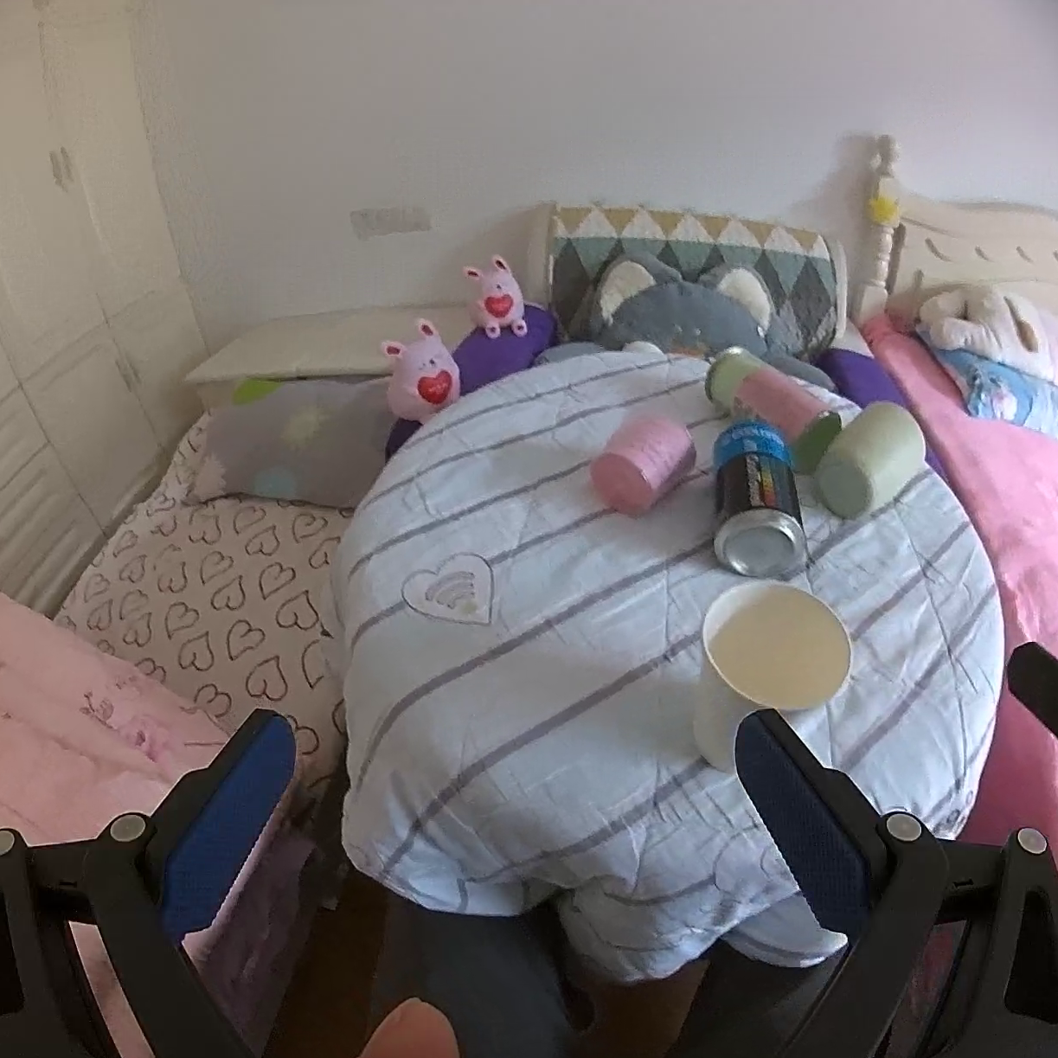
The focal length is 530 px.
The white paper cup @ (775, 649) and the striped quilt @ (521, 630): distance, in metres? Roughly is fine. 0.16m.
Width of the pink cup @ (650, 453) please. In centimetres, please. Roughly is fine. 6cm.
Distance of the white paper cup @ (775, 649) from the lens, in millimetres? 219mm.
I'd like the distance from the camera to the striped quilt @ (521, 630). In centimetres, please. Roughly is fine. 33cm.
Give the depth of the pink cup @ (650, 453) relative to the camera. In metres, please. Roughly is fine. 0.38m.
